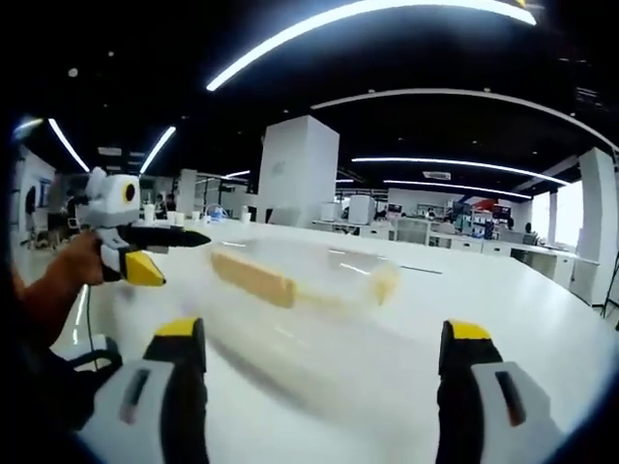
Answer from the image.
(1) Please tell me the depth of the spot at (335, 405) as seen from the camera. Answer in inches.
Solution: 4.1 in.
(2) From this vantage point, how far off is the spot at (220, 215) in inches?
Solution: 66.0 in.
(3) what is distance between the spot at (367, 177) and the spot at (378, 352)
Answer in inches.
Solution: 219.4 in.
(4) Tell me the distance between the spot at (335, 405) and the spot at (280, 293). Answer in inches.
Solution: 3.7 in.
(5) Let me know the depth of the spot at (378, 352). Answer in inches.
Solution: 6.6 in.
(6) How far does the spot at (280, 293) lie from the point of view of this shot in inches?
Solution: 5.6 in.
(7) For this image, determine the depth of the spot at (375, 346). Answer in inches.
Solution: 7.0 in.
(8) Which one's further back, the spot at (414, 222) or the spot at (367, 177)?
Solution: The spot at (367, 177).
